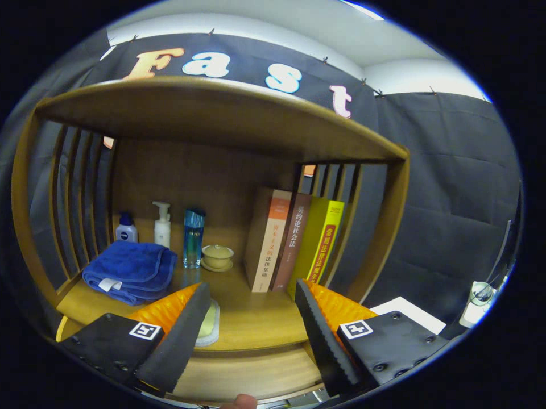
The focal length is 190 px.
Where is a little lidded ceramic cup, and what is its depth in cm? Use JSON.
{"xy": [218, 257], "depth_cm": 45.4}
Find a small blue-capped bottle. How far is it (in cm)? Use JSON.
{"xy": [126, 228], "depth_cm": 42.0}
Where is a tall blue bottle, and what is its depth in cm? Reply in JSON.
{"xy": [193, 238], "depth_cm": 45.9}
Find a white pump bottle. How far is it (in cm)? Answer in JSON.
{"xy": [161, 224], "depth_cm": 45.1}
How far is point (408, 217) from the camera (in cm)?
83.7
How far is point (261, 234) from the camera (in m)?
0.400
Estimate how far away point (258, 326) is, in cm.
28.5
